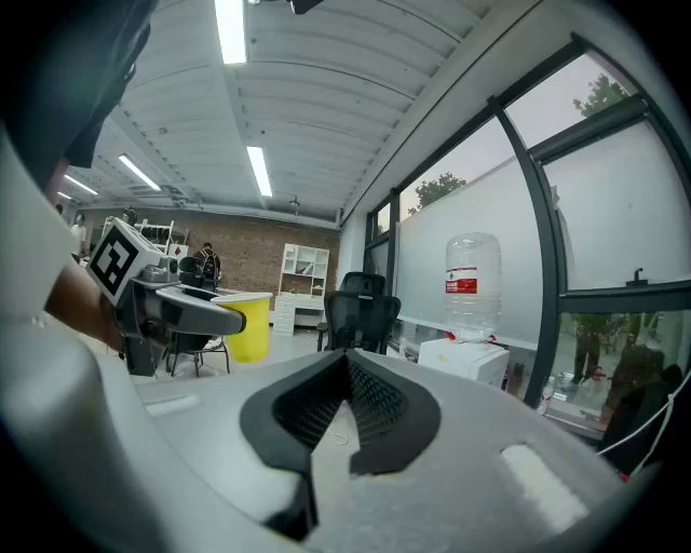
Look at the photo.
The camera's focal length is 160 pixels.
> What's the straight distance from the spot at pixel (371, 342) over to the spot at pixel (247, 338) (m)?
Straight line: 1.04 meters.
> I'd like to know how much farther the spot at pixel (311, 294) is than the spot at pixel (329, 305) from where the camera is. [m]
Looks like 2.41 meters.
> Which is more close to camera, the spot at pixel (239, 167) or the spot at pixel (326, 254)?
It's the spot at pixel (239, 167).
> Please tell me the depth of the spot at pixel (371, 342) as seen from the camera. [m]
Around 1.08 meters.
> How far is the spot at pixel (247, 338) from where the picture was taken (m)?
Depth: 0.16 meters.
